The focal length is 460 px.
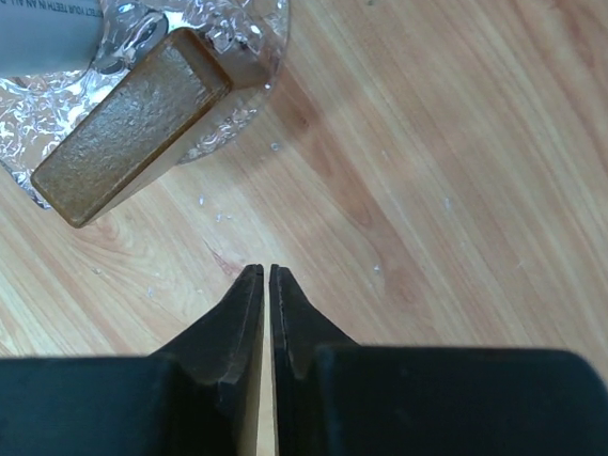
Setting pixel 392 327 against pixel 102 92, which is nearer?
pixel 102 92

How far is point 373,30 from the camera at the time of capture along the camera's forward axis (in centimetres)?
17.4

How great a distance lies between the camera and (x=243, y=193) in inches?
7.76

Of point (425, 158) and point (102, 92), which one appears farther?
point (425, 158)

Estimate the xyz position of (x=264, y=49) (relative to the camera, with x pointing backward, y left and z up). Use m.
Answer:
(-0.175, 0.015, 0.069)

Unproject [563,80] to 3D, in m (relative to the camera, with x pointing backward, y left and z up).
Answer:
(-0.177, -0.096, 0.055)

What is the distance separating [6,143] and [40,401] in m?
0.12

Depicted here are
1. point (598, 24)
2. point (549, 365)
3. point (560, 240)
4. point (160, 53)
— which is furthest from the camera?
point (560, 240)

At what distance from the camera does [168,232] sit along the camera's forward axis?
205mm

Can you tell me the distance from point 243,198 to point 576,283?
146 mm

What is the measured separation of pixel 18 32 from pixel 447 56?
0.473 ft

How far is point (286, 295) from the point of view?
0.372 ft

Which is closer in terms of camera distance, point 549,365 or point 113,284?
point 549,365

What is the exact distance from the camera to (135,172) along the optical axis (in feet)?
0.37

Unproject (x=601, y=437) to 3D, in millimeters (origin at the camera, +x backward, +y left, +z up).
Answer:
(-32, -20, -14)

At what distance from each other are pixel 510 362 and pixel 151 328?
0.694 feet

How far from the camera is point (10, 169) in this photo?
123mm

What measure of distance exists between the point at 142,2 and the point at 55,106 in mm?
36

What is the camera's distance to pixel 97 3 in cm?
11.2

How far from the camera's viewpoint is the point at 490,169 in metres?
0.19

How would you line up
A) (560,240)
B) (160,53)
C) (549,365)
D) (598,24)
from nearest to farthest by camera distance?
(549,365) → (160,53) → (598,24) → (560,240)

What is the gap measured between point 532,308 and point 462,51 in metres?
0.11

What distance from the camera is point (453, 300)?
0.684ft
